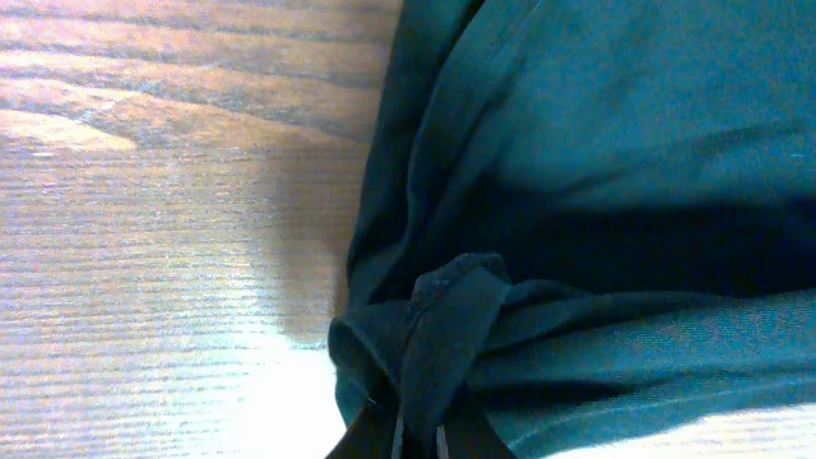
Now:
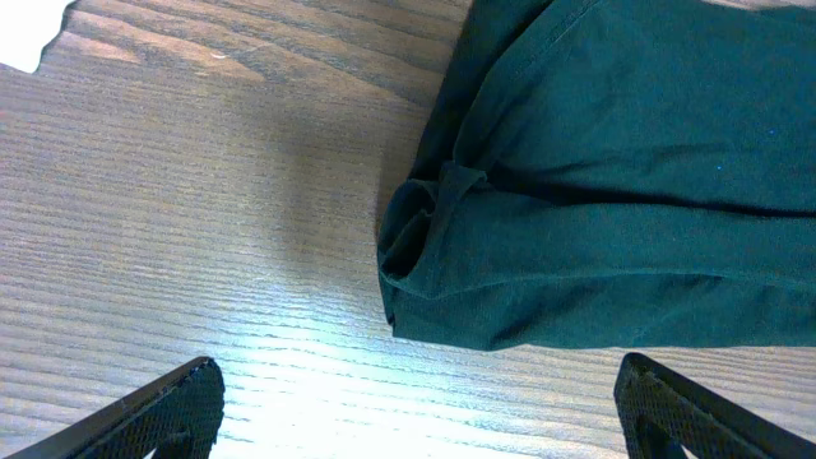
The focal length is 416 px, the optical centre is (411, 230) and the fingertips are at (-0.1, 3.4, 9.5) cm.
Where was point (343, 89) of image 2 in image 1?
[247, 139]
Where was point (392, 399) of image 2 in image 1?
out of view
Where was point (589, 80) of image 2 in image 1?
[592, 57]
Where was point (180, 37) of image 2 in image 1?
[2, 108]
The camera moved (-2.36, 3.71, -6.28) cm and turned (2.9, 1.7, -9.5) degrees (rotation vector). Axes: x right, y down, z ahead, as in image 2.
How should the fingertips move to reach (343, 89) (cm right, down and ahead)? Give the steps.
Same point in image 1: (247, 139)
Lens distortion: small
Without the rotation = (247, 139) rotated by (-2.9, -1.7, 9.5) degrees = (250, 133)
Shift in x = 250 − 343 = -93 px
Pixels from centre = 250 − 411 = -161 px
Depth = (focal length × move right − pixels from centre × move ahead) / shift = (416 × (-2.36) − (-161) × (-6.28)) / (-93) = (-981.76 − 1011.08) / (-93) = -1992.84 / (-93) = 21.4 cm
Right of the camera = (x − centre x) × depth / focal length = (343 − 411) × 21.4 / 416 = -3.5 cm
Down from the camera = (y − centre y) × depth / focal length = (89 − 230) × 21.4 / 416 = -7.3 cm
Offset = (right, down, depth) − fingertips = (-3.5, -7.3, 21.4) − (-0.1, 3.4, 9.5) = (-3.4, -10.7, 11.9) cm
Between the fingers? no
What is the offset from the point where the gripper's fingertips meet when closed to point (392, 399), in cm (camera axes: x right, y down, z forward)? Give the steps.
Same point in image 1: out of view, so can't triangulate
Depth ≈ 21.1 cm
Right of the camera = (x − centre x) × depth / focal length = (392 − 411) × 21.1 / 416 = -1.0 cm
Down from the camera = (y − centre y) × depth / focal length = (399 − 230) × 21.1 / 416 = 8.6 cm
Offset = (right, down, depth) − fingertips = (-1.0, 8.6, 21.1) − (-0.1, 3.4, 9.5) = (-0.9, 5.2, 11.6) cm
Between the fingers? no
